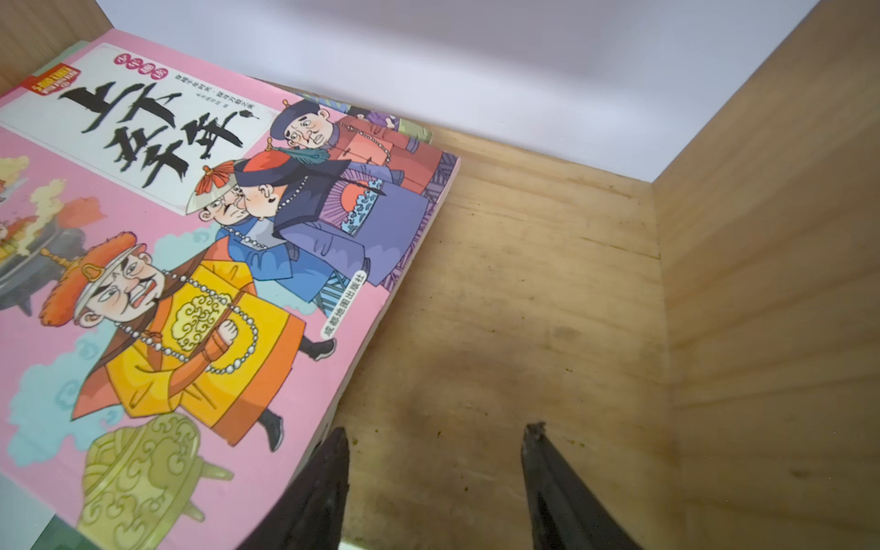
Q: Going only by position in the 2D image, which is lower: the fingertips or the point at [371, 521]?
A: The point at [371, 521].
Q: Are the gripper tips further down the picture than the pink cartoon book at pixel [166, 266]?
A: Yes.
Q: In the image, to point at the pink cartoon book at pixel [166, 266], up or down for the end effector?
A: Up.
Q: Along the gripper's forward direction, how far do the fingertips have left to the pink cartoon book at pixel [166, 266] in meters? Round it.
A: 0.06 m.
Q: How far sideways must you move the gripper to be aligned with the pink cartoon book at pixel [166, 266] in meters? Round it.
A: 0.12 m left.
